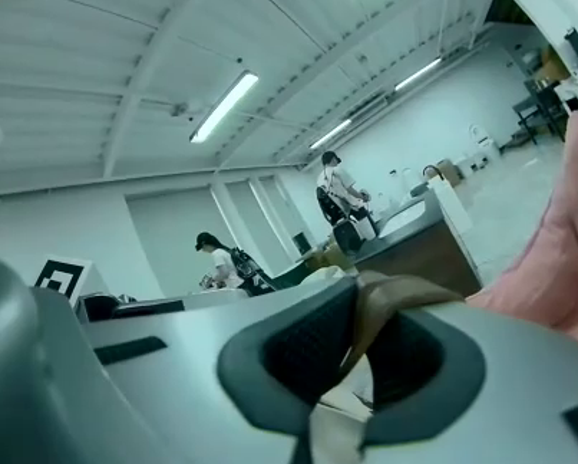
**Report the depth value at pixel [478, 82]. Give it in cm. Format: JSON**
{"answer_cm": 241.2}

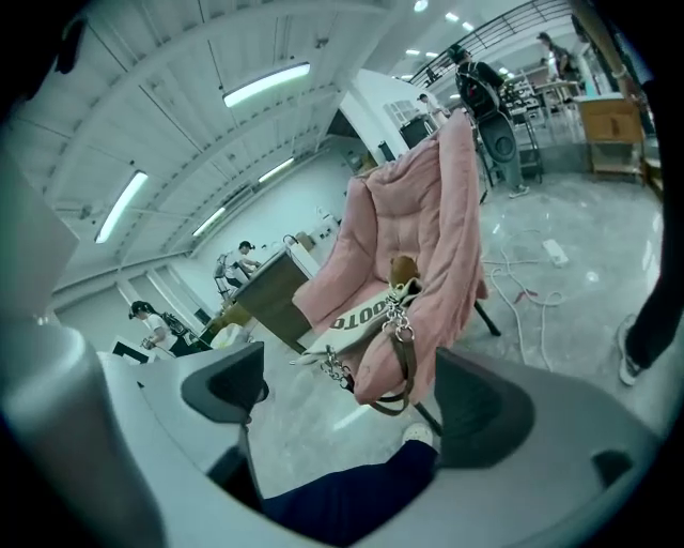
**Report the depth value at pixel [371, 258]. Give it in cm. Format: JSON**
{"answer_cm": 73.7}

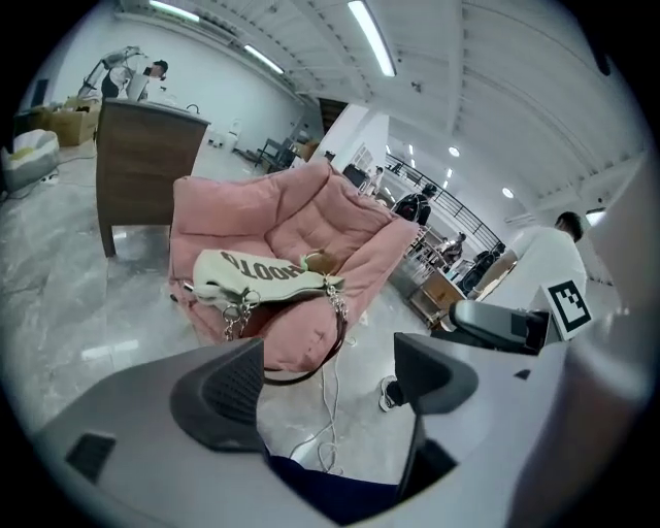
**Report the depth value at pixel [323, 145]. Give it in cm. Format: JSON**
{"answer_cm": 314.3}

